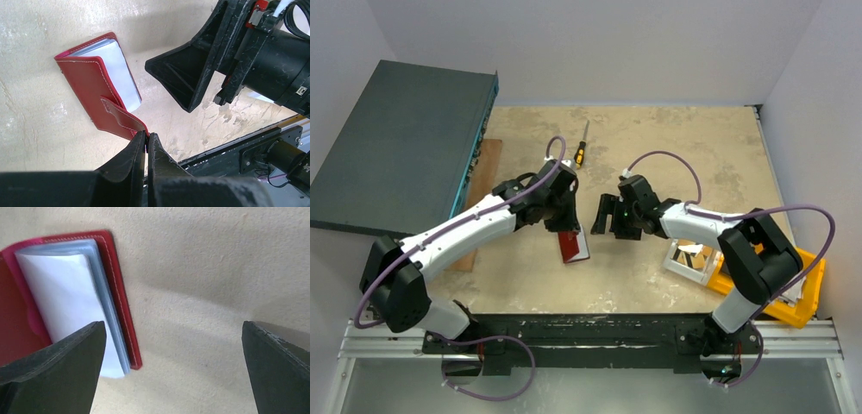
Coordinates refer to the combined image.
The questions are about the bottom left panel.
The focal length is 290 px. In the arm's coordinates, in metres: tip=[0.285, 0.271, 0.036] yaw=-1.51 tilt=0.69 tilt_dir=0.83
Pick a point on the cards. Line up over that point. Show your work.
Cards: at (66, 289)
Where the gripper would land: (194, 312)
Error right in the image ≈ -0.077 m
Error up in the image ≈ 0.009 m
Image right, in the arm's axes = (cos(yaw), sin(yaw)) = (cos(-1.51), sin(-1.51)) = (0.061, -0.998)
Image up, in the arm's axes = (-sin(yaw), cos(yaw)) = (0.998, 0.061)
Move = error right × image right + error up × image up = -0.077 × (0.061, -0.998) + 0.009 × (0.998, 0.061) = (0.004, 0.077) m
New position = tip + move = (0.285, 0.271) + (0.004, 0.077) = (0.289, 0.348) m
Length of the move = √(0.004² + 0.077²) = 0.077 m
Lined up before moving (within 0.02 m)? 0.077 ≥ 0.02, so no
